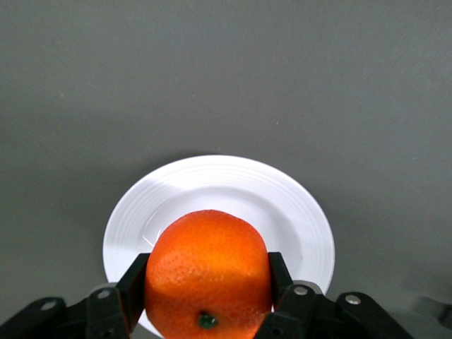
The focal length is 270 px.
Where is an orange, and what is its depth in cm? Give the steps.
Position in the image: (207, 282)
Edges: (145, 274), (270, 274)
Size in pixels = 270 - 145 = 125 px
Physical size ≈ 6.1 cm
Distance from the camera = focal length * physical size / size in pixels = 270 * 6.1 / 125 = 13.2 cm
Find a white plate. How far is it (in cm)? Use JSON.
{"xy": [247, 188], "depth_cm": 24.5}
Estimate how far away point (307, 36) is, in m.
0.23
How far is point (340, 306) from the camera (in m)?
0.10
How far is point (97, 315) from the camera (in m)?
0.10
